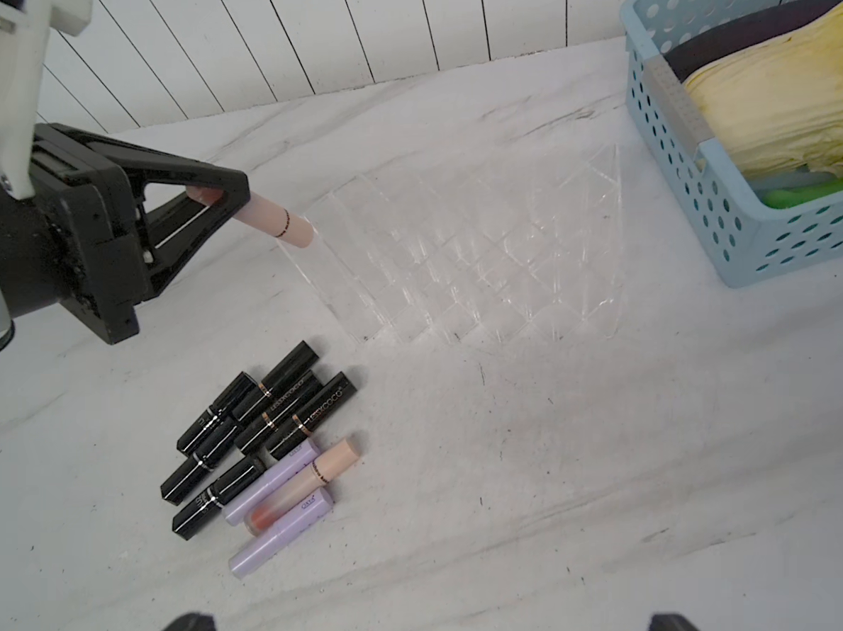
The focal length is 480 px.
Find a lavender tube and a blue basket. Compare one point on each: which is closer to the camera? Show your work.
Lavender tube: pixel (314, 508), depth ≈ 33.9 cm
Blue basket: pixel (758, 242), depth ≈ 28.0 cm
Comparison: 28.0 < 33.9
Closer to the camera: blue basket
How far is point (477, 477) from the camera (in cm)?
32.9
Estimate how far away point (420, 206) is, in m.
0.441
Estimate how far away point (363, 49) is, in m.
0.530
